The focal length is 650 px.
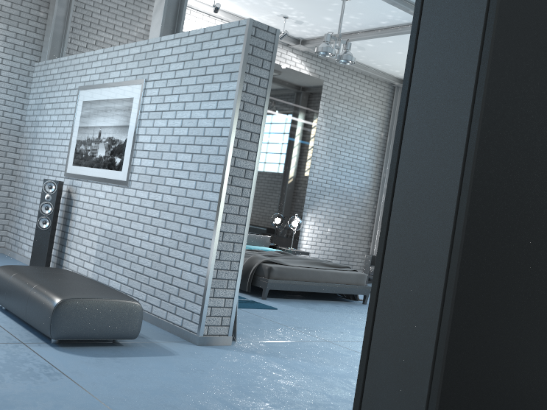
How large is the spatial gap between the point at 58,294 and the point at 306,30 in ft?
23.8

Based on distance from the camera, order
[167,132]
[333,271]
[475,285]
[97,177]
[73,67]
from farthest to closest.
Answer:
[333,271] → [73,67] → [97,177] → [167,132] → [475,285]

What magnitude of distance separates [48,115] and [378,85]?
22.8ft

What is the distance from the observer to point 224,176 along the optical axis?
4900mm

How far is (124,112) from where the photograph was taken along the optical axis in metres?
6.23

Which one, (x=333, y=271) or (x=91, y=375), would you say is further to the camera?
(x=333, y=271)

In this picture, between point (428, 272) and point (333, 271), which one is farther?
point (333, 271)

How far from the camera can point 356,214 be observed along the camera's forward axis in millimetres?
12594

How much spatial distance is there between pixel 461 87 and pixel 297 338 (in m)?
5.54

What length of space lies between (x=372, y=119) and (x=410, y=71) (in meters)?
12.4

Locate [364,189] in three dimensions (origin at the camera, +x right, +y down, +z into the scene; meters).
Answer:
(1.76, -0.30, 12.68)

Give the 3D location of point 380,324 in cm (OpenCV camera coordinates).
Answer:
(8, 9, 50)

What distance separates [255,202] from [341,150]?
2.33 meters

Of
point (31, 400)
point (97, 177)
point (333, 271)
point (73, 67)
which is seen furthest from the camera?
point (333, 271)

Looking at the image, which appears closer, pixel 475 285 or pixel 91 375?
pixel 475 285

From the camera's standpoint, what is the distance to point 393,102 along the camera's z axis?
12847 mm

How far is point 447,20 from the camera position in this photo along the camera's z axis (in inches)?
19.1

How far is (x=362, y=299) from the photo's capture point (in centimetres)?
955

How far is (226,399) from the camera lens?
3675 millimetres

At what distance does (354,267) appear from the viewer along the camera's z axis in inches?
500

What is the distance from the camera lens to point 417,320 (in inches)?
18.7

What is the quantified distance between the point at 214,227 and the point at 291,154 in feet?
20.9

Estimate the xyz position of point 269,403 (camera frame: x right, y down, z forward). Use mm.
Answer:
(-22, 1129, 3748)
